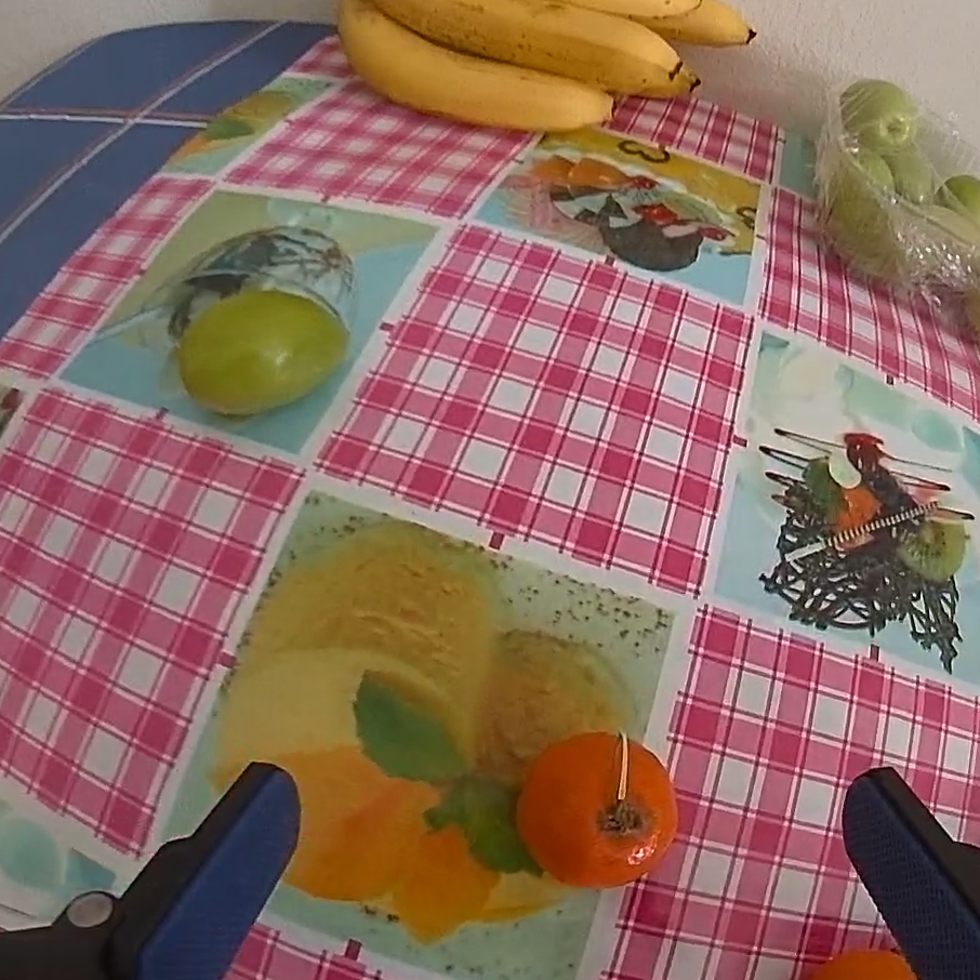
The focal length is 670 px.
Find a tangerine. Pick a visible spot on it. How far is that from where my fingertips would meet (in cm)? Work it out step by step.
Where the fingertips would meet: at (567, 748), depth ≈ 13.1 cm
Tangerine: at (595, 816), depth ≈ 13.2 cm
Forward = object depth − fingertip depth = 13.2 − 13.1 = 0.1 cm
Right of the fingertips ≈ 0.6 cm
Down from the fingertips ≈ 1.5 cm
Distance = √(forward² + right² + down²) = √(0.1² + 0.6² + 1.5²) = 1.6 cm
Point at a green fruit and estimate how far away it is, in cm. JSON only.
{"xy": [252, 352], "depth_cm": 16.6}
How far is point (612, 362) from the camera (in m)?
0.217
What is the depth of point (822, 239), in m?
0.278
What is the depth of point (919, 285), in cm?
25.0
